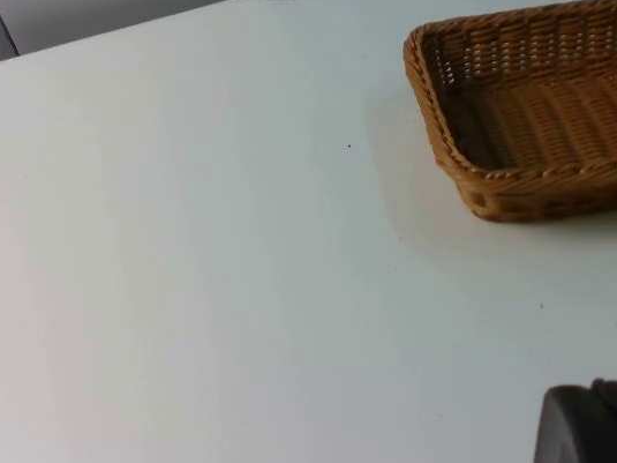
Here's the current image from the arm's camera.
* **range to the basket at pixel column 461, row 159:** 0.469 meters
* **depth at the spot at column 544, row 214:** 0.499 meters
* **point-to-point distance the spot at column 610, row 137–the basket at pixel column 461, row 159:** 0.147 meters
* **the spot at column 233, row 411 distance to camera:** 0.431 meters
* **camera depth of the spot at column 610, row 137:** 0.538 meters
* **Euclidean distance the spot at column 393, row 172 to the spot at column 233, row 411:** 0.229 meters
